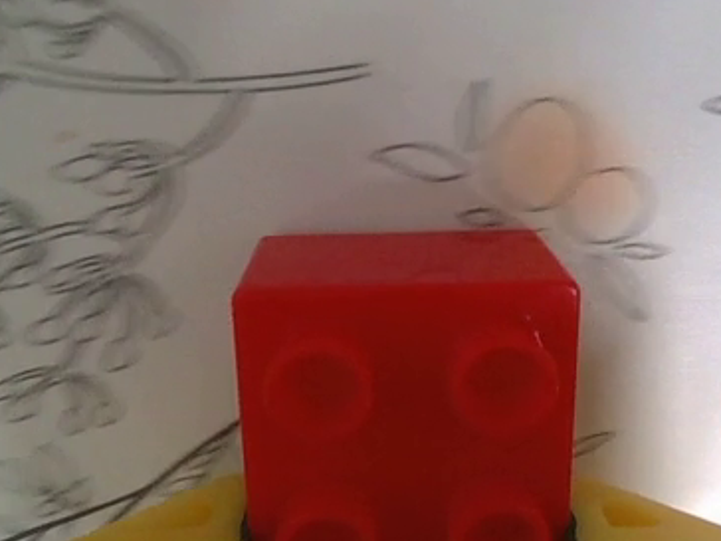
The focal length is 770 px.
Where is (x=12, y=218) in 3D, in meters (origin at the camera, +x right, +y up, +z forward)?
(-0.040, 0.006, 0.090)

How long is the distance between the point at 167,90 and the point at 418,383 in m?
0.042

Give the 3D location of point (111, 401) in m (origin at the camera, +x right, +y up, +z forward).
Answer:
(-0.030, -0.016, 0.096)

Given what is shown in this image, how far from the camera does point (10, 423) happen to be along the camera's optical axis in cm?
9.8

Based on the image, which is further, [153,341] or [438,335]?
[153,341]

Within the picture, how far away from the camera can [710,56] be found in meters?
0.081

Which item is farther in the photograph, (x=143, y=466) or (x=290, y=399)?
(x=143, y=466)

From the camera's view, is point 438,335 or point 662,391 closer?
point 438,335

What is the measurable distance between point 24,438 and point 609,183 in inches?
3.04

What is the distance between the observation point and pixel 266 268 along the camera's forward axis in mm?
78

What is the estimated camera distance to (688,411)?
0.307 ft

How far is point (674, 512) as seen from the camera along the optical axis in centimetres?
8.0

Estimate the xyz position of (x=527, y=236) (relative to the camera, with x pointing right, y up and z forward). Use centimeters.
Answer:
(1.9, 0.4, 8.5)

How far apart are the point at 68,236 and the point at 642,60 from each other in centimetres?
6.8

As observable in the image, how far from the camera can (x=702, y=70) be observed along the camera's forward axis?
8.2 centimetres

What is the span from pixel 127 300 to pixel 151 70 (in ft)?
0.088

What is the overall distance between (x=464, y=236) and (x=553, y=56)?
22 mm

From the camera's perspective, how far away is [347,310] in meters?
0.072

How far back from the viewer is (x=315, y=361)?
0.237ft

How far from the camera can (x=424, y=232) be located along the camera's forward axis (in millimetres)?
87
